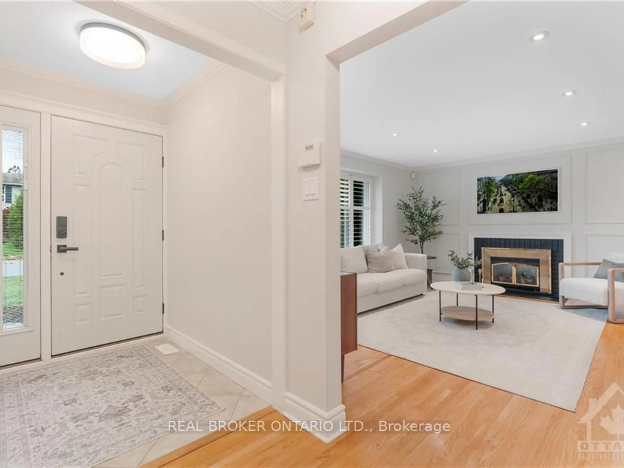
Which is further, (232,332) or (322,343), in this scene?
(232,332)

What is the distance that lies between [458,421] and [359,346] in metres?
1.31

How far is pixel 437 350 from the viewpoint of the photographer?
3.06m

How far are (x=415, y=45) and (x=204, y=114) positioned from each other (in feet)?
5.93

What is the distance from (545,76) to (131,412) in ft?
13.9

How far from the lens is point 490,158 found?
6.16m

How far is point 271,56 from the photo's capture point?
6.45ft

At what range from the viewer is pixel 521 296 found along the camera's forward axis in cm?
555

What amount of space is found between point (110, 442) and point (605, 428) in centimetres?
279

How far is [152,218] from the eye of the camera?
3422mm

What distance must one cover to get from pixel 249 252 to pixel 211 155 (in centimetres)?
99

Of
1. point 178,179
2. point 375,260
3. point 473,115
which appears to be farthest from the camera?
point 375,260

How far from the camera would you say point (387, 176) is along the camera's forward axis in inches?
265

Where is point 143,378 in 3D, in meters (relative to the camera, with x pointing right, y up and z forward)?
(-1.29, -1.10, 2.49)

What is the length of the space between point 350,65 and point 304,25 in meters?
1.02

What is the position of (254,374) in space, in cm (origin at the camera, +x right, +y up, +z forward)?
(-40, -99, 230)

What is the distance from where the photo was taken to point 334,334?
187cm

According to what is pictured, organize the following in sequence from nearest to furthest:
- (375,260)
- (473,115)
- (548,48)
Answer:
1. (548,48)
2. (473,115)
3. (375,260)

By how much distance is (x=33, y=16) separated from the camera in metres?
2.10

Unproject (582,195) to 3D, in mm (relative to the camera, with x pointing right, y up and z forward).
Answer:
(4350, 612, 5308)

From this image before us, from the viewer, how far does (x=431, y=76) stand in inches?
118

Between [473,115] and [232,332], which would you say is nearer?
[232,332]
